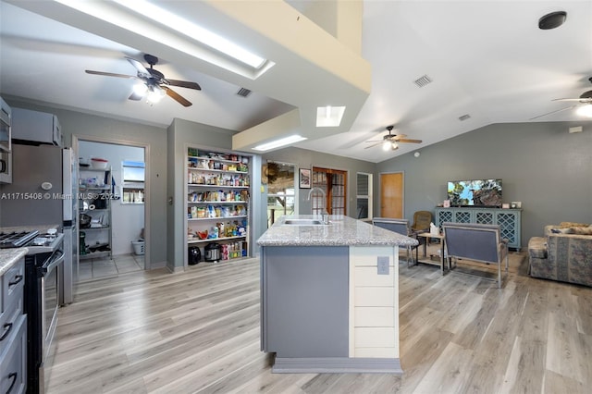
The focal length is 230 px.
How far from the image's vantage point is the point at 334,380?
160 cm

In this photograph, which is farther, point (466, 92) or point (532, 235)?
point (532, 235)

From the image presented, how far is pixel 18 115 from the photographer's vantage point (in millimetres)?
2438

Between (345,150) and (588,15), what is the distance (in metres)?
4.53

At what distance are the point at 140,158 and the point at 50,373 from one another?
171 inches

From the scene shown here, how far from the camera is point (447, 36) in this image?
269cm

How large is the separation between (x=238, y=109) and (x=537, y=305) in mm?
4648

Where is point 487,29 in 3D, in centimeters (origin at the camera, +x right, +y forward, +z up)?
(208, 254, 182)

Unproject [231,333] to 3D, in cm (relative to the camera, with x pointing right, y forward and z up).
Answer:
(-58, 212, -123)

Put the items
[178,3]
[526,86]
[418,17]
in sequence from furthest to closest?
[526,86] → [418,17] → [178,3]

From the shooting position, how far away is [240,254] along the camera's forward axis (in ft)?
15.4

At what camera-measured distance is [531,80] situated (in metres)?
3.65

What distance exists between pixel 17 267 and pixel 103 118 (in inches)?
120

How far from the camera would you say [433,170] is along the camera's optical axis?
6926 mm

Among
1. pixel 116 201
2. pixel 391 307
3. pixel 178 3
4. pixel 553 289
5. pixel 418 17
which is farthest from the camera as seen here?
pixel 116 201

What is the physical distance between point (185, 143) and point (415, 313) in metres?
4.01

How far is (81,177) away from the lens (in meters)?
4.46

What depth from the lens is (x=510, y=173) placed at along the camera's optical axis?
586 centimetres

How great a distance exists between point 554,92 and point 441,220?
345cm

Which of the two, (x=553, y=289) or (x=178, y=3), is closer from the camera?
(x=178, y=3)

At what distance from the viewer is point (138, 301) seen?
2773mm

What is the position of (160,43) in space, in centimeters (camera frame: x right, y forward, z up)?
(-83, 144, 94)

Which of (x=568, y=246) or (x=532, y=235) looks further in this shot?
(x=532, y=235)
